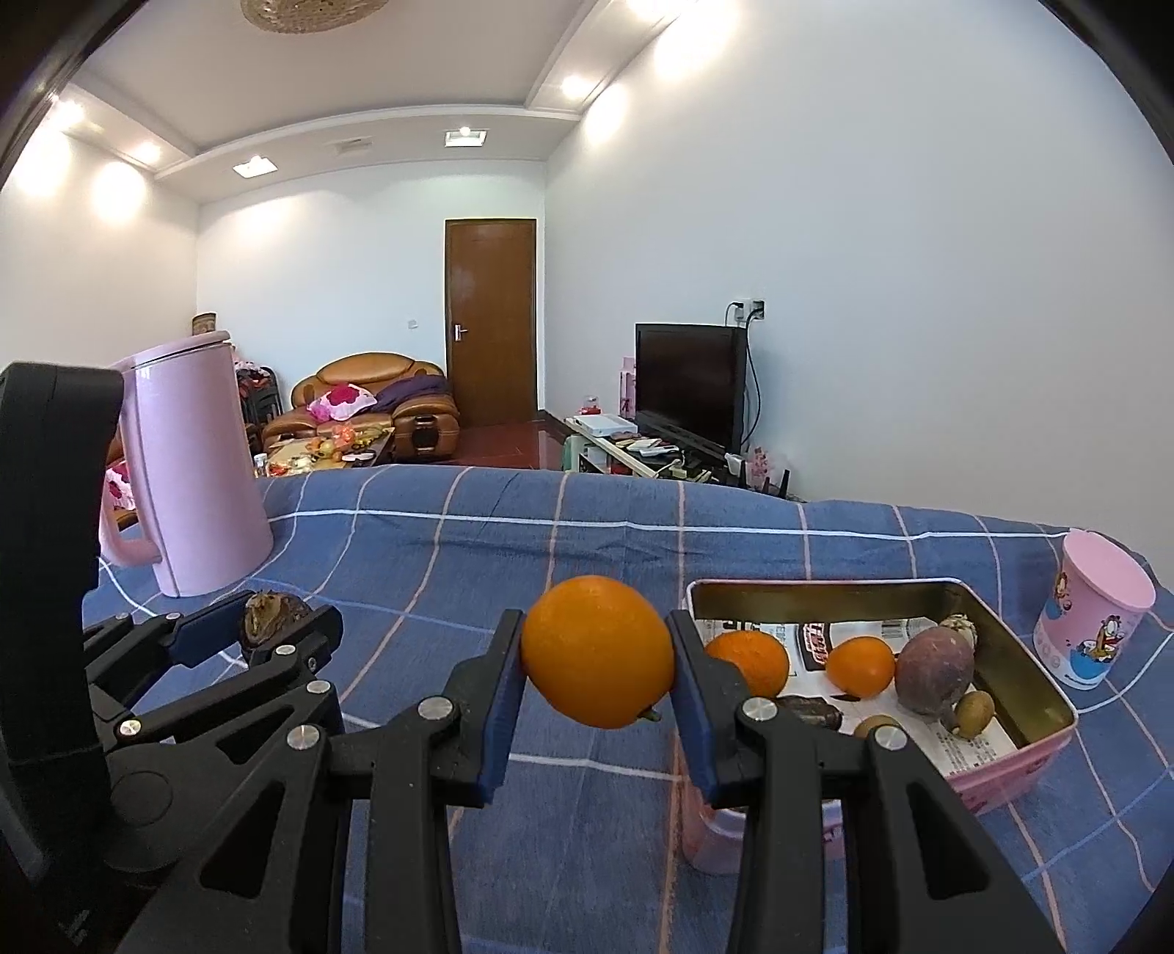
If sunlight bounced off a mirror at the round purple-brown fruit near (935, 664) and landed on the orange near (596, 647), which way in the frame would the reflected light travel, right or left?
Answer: left
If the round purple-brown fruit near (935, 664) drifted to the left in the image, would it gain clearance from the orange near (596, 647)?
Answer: no
